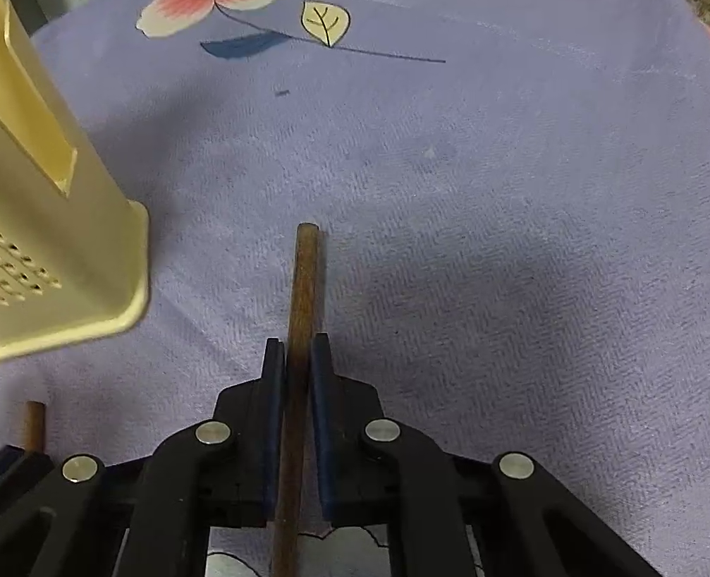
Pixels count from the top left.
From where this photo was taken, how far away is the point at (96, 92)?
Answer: approx. 22.2 cm
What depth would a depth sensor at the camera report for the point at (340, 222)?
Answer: approx. 15.7 cm
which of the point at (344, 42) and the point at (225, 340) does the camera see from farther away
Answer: the point at (344, 42)
